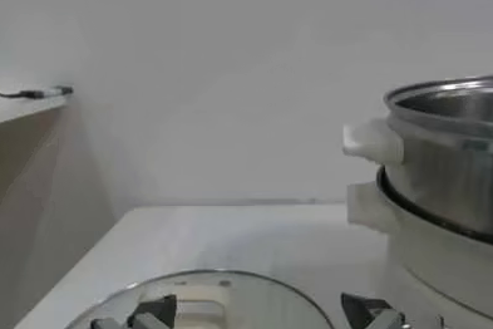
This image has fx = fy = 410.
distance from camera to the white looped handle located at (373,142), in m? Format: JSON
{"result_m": 0.319}
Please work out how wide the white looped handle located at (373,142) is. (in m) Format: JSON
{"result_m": 0.043}
